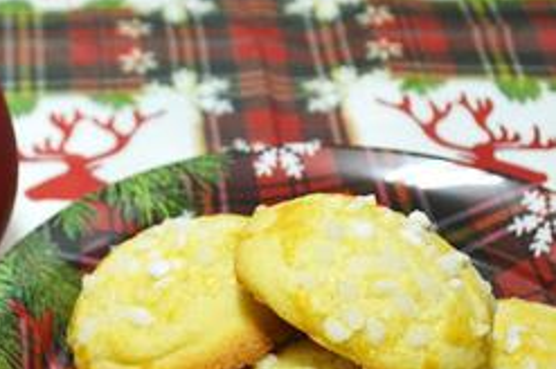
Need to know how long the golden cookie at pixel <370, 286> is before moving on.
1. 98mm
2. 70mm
2
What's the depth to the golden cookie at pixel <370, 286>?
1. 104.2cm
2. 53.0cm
2
